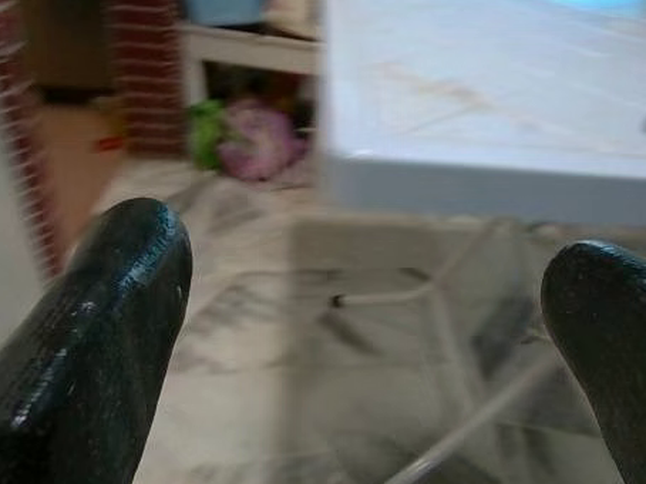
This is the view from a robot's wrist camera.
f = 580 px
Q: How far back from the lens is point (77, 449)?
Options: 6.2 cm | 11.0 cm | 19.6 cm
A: 6.2 cm
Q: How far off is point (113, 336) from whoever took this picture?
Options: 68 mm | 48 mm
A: 68 mm
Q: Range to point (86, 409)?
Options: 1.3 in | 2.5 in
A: 2.5 in
